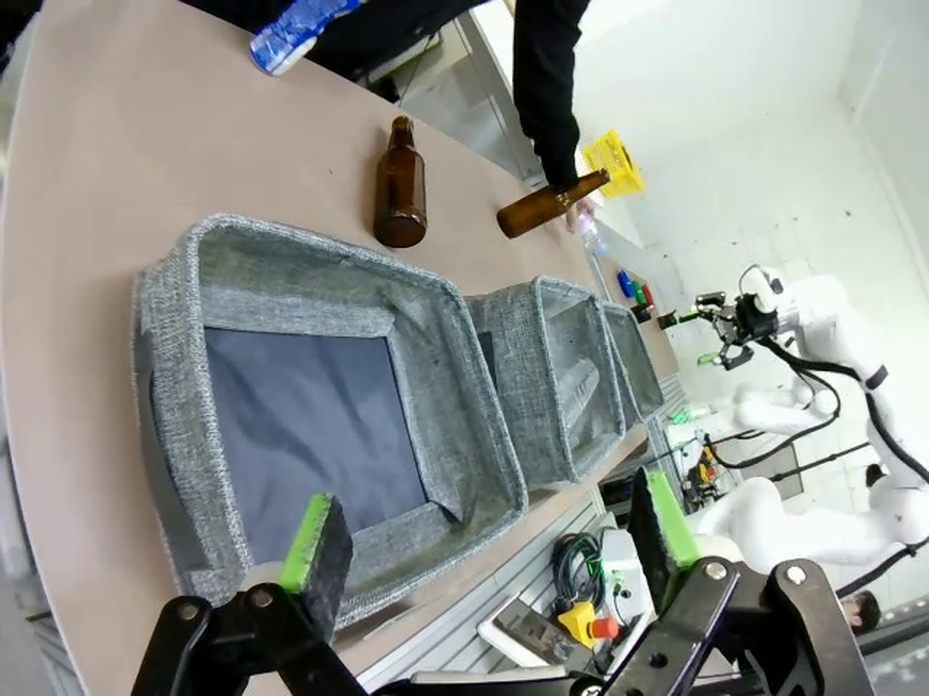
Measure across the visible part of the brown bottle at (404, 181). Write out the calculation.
Physical size ~ 4.9 cm
Endpoints: (376, 181), (423, 181)
Size in the image = 423 - 376 = 47 px
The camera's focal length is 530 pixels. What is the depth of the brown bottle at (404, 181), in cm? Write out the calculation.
Distance = focal length * physical size / size in the image = 530 * 4.9 / 47 = 55.3 cm
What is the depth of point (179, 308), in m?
0.234
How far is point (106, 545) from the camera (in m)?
0.216
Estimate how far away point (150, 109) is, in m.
0.323
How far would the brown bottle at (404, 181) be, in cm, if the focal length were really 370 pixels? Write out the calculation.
Distance = focal length * physical size / size in the image = 370 * 4.9 / 47 = 38.6 cm
